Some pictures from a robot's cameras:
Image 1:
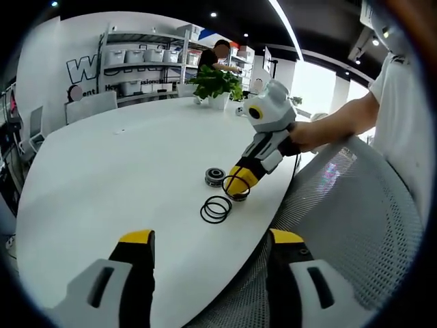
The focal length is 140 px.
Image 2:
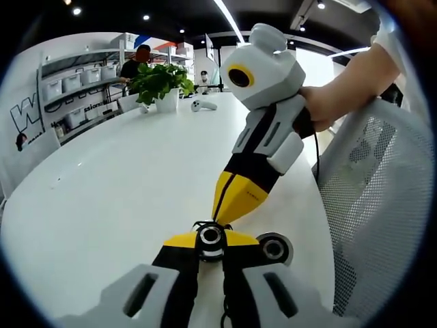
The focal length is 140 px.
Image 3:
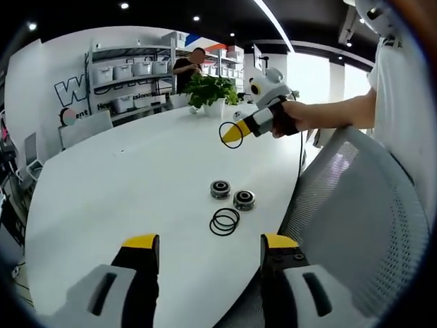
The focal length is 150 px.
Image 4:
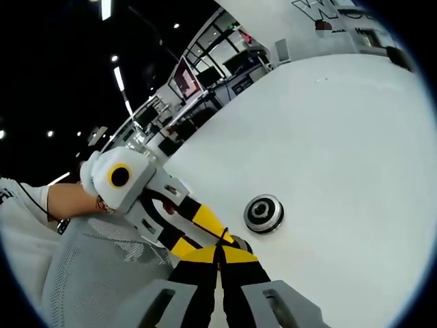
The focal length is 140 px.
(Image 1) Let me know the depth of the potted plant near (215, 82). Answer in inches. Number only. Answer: 31.1
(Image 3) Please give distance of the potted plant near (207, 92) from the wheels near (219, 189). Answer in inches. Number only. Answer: 29.3
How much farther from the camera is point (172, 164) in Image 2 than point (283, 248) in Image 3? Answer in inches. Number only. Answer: 7.2
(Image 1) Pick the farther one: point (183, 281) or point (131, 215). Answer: point (131, 215)
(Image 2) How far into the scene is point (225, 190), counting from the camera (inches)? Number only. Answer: 5.3
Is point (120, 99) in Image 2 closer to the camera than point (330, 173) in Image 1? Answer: No
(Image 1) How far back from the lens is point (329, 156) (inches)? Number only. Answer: 10.1
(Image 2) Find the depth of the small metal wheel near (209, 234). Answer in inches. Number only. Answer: 5.0
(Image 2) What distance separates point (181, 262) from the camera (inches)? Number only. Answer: 2.5
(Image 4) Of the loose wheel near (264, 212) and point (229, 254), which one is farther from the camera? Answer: loose wheel near (264, 212)
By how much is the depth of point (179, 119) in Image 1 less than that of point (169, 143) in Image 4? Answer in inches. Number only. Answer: 115.2
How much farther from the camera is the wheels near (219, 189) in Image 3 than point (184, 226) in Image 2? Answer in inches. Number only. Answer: 5.6
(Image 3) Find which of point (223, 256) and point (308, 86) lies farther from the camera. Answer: point (308, 86)
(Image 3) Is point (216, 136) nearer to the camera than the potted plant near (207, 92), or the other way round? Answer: point (216, 136)
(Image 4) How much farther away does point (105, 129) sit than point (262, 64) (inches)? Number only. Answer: 73.8
